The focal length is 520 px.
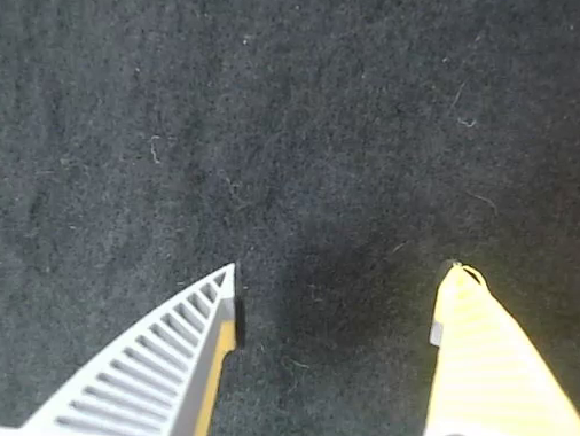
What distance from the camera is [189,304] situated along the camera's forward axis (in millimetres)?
105

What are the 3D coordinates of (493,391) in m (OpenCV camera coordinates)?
(0.037, 0.031, 0.097)

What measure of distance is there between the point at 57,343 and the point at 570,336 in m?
0.14

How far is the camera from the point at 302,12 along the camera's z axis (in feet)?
0.45

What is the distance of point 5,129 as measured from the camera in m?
0.15

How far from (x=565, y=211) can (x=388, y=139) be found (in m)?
0.05

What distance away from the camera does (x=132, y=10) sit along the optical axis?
0.14 metres

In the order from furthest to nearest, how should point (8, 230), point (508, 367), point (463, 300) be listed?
point (8, 230), point (463, 300), point (508, 367)

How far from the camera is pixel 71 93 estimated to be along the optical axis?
14.4cm

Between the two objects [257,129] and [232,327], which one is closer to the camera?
[232,327]

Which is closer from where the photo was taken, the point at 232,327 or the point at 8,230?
the point at 232,327

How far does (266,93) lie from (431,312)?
7.2cm

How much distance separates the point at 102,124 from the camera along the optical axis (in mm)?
143

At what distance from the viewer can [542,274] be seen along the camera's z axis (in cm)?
13.6

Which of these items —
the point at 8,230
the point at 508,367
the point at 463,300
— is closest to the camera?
the point at 508,367

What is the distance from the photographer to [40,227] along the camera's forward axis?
0.15 meters

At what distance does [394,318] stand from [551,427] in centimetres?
5.4

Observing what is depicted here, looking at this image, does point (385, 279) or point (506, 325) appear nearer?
point (506, 325)

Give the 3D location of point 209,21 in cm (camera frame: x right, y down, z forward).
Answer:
(-2.2, -5.4, 14.0)

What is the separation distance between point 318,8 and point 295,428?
113 mm

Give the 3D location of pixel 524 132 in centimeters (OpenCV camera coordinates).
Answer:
(6.0, -2.2, 13.5)

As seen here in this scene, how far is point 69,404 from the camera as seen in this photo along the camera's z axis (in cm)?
8.1

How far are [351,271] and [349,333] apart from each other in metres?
0.02
